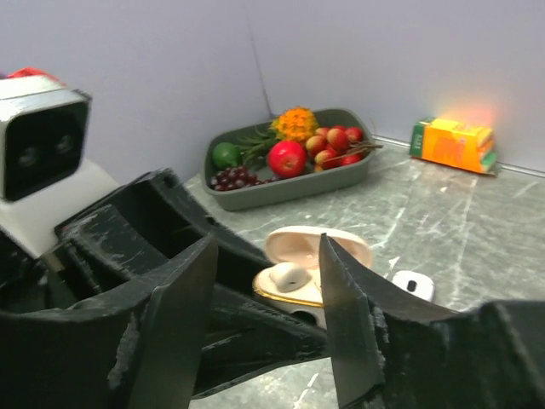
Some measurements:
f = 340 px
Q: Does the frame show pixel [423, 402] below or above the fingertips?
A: below
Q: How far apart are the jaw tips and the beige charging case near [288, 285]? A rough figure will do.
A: ~2 centimetres
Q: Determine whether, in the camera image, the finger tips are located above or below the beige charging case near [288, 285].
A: above
